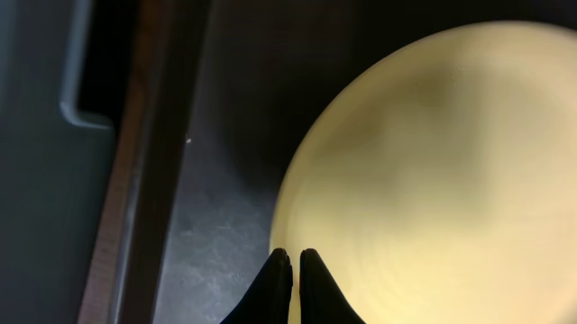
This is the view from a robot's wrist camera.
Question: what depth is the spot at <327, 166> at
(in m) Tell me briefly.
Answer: Roughly 0.133 metres.

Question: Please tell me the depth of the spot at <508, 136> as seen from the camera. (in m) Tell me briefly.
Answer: 0.132 metres.

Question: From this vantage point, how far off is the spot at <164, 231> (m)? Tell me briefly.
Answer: Looks like 0.136 metres.

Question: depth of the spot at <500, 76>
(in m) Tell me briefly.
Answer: About 0.127 metres from the camera.

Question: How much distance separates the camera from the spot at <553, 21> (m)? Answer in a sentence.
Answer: It's 0.131 metres away.

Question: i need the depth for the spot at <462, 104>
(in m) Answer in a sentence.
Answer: The depth is 0.129 metres.

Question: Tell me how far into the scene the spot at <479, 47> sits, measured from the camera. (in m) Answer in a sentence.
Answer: The depth is 0.124 metres.

